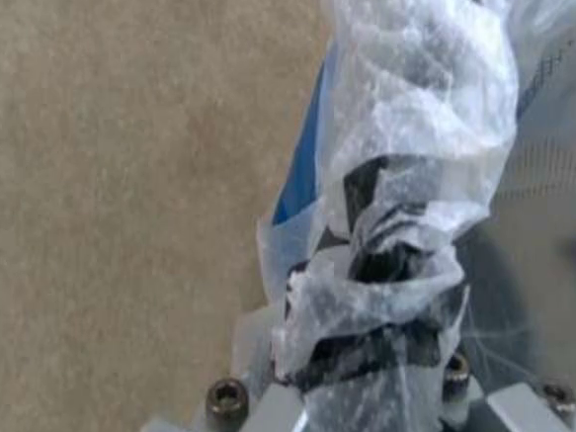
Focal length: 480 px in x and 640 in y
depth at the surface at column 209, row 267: 397 mm
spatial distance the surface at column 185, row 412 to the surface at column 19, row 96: 236 mm
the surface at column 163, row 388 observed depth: 363 mm
